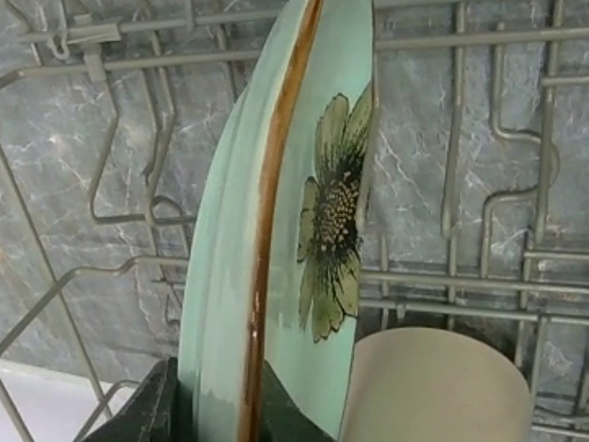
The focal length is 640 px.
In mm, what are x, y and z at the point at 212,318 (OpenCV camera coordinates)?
(-14, 17, 109)

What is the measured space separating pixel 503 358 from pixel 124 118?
20.0 cm

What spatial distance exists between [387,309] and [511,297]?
0.05 metres

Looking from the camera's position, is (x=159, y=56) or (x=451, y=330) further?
(x=451, y=330)

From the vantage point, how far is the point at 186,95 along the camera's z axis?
0.28 m

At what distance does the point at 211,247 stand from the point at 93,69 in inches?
7.53

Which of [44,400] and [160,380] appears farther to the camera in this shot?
[44,400]

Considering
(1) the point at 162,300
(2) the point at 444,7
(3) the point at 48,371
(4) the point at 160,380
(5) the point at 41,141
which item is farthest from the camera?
(3) the point at 48,371

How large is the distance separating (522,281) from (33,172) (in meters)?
0.24

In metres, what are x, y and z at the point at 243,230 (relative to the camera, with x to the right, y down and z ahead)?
(-0.009, 0.002, 0.109)

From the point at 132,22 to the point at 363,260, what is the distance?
5.61 inches

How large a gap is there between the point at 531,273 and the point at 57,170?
0.23 metres

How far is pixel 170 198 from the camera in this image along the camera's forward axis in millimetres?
311

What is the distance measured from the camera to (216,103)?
0.28m

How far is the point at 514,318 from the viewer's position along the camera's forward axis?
0.29 meters

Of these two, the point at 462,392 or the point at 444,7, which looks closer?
the point at 444,7

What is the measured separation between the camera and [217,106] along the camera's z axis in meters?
0.28

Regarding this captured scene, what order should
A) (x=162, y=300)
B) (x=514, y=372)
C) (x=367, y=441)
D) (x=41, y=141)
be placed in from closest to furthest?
1. (x=367, y=441)
2. (x=514, y=372)
3. (x=41, y=141)
4. (x=162, y=300)

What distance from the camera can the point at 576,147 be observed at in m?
0.24

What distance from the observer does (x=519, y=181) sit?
0.26 meters

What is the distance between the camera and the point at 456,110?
0.25 metres

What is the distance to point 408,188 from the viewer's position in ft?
0.89

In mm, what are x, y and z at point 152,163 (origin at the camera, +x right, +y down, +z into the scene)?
(-68, -27, 303)
